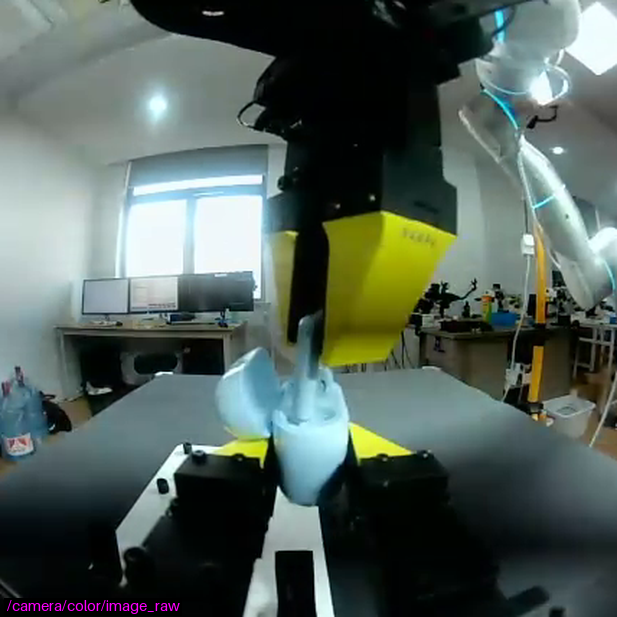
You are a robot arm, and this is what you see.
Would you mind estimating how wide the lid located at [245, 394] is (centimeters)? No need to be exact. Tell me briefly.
About 2 cm.
